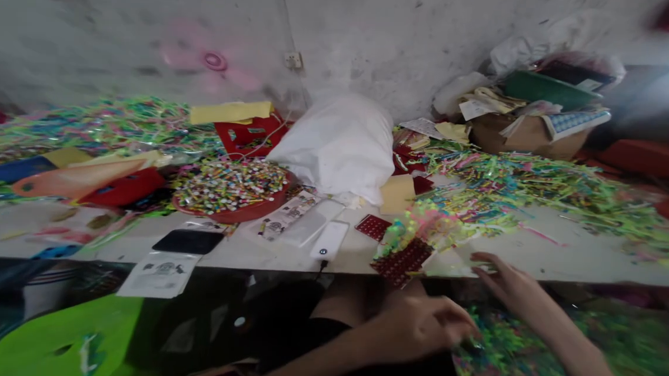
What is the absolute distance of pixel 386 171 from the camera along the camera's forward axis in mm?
678

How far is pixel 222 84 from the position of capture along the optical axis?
1234 mm

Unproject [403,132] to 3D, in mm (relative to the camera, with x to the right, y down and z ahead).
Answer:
(449, -477, 1131)

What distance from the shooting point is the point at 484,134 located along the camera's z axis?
2.789ft

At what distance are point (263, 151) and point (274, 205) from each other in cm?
53.7

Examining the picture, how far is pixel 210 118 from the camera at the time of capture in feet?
2.62

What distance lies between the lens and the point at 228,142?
37.59 inches

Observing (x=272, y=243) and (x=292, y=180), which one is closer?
(x=272, y=243)

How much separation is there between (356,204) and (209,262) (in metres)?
0.47

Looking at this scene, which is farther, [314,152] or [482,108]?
[482,108]

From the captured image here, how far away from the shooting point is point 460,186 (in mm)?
761

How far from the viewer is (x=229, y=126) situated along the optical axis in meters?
0.88

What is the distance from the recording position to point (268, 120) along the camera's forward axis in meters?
0.89

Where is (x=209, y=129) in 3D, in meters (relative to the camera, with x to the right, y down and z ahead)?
(-0.832, -0.532, 1.386)

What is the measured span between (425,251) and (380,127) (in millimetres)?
643

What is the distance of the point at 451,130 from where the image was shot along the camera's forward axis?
3.287 feet

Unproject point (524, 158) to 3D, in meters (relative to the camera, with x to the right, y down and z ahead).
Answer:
(0.852, -0.173, 0.706)

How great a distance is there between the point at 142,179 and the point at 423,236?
103.0 cm

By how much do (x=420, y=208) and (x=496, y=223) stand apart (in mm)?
355

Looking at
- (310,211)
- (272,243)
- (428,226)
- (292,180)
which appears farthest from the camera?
(292,180)

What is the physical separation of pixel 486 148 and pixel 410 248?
33.61 inches

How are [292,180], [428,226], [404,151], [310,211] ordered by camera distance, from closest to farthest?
[428,226], [310,211], [292,180], [404,151]
